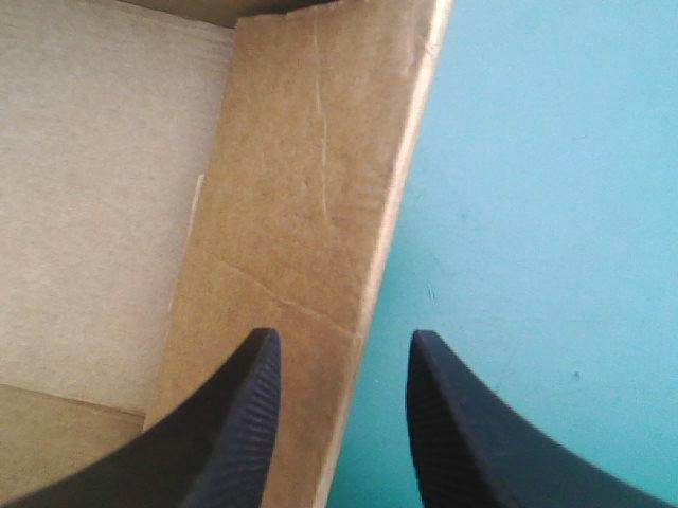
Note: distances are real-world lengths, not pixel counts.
Input: Quick check: how far is the spot at pixel (654, 49) from the spot at pixel (659, 228)?
Output: 7.5 cm
Input: What depth would a depth sensor at the camera report for the spot at pixel (403, 483)?
Output: 23.6 cm
Input: How far off is the spot at pixel (659, 228) from whoever took this picture?
Output: 22.7 cm
Input: What depth would a depth sensor at the camera report for the spot at pixel (130, 152)?
Output: 21.7 cm
Input: Camera-to-spot at pixel (126, 29) range?
Output: 21.2 cm
Input: Estimate the distance between the camera and the spot at pixel (483, 366).
Output: 22.9 cm
